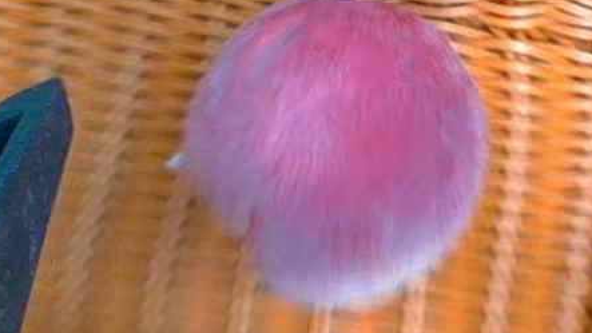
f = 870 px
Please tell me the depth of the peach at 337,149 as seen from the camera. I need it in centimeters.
18.9 centimeters.
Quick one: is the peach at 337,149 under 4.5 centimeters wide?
No.
